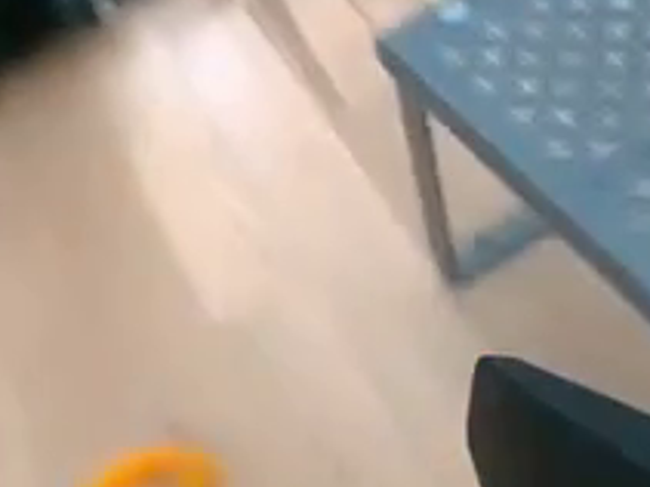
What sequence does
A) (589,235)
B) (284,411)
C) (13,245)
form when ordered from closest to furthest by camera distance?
(589,235)
(284,411)
(13,245)

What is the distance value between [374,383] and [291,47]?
0.657ft

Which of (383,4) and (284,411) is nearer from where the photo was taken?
(284,411)

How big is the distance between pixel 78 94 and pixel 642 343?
0.313m

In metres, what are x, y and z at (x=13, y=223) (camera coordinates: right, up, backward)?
(-0.161, 0.010, -0.498)

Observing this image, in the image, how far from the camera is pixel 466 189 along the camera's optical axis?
0.455 meters

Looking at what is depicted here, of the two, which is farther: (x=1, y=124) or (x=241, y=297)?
(x=1, y=124)

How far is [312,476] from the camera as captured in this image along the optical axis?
1.287 ft

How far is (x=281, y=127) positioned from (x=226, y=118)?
32mm

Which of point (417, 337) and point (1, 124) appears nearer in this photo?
point (417, 337)

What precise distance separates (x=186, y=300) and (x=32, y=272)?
0.280ft

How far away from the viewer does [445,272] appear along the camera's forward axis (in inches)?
16.81

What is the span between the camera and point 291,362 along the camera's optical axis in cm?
42.3

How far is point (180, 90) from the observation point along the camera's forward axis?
0.526 meters

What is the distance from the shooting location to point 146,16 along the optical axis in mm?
565

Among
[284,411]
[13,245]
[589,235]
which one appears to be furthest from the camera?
[13,245]

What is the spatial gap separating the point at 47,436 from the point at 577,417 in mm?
364

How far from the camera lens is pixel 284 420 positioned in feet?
1.338

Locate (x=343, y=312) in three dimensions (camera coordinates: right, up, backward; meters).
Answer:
(0.006, -0.029, -0.431)

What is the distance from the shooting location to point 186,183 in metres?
0.489

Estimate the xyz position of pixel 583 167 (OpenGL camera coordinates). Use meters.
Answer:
(0.066, 0.020, -0.284)

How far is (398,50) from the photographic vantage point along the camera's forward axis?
0.321m

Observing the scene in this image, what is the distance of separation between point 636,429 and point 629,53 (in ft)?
0.745
